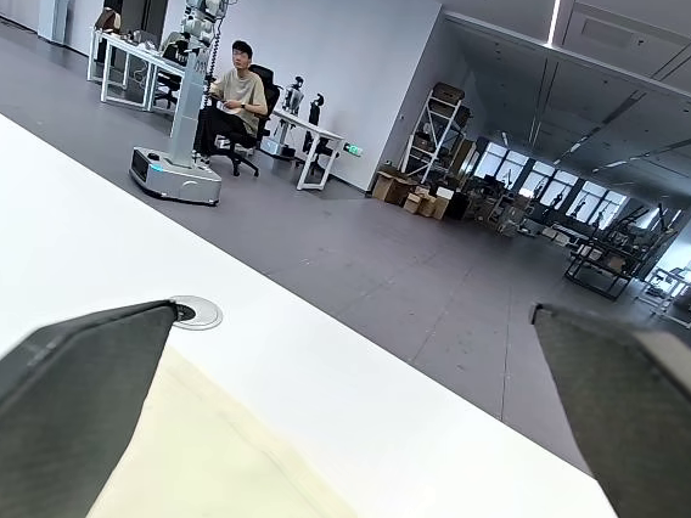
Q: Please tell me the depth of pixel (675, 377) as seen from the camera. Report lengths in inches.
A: 2.0 inches
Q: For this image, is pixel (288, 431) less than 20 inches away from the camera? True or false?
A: True
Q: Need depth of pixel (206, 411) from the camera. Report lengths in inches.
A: 10.4 inches
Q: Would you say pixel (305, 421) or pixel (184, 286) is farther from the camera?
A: Pixel (184, 286)
